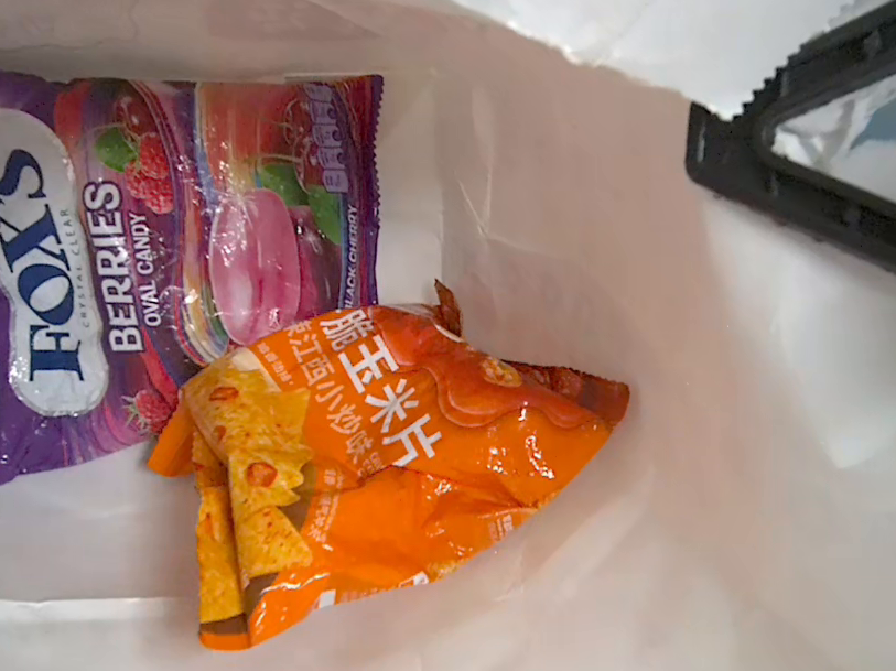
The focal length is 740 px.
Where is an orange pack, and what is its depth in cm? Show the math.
Position in the image: (371, 451)
Endpoints: (340, 310), (437, 578)
Span in pixels = sqrt((437 - 340)**2 + (578 - 310)**2) = 285 px
Actual span ~ 9.3 cm
Distance from the camera = focal length * actual span / span in pixels = 740 * 9.3 / 285 = 24.1 cm
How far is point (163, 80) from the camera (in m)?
0.243
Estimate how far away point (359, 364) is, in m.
0.258
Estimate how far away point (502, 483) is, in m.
0.241
